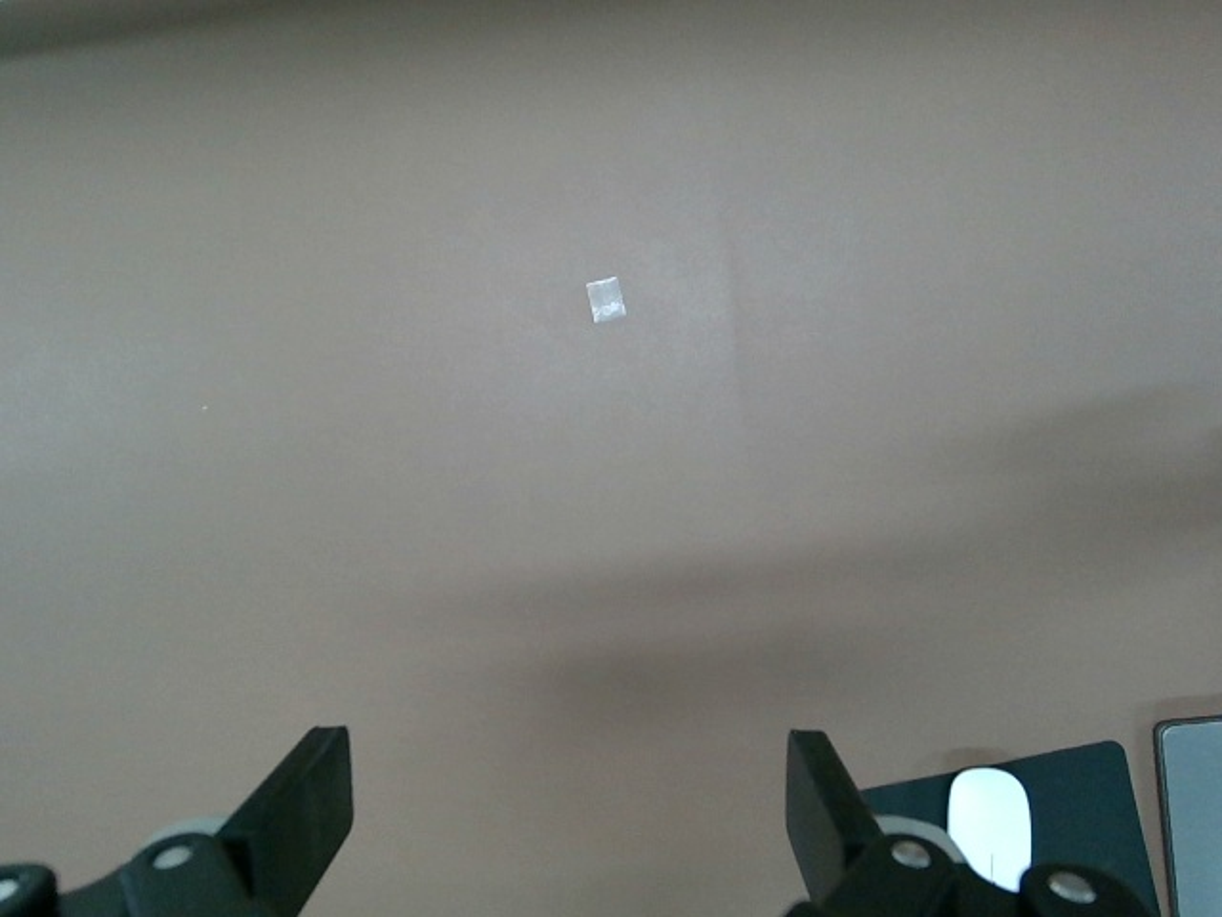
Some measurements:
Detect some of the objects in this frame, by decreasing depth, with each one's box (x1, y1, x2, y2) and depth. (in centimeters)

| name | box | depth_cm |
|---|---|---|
| small white square | [586, 277, 626, 323] | 54.8 |
| white computer mouse | [947, 768, 1031, 892] | 54.6 |
| black mouse pad | [863, 741, 1159, 915] | 54.6 |

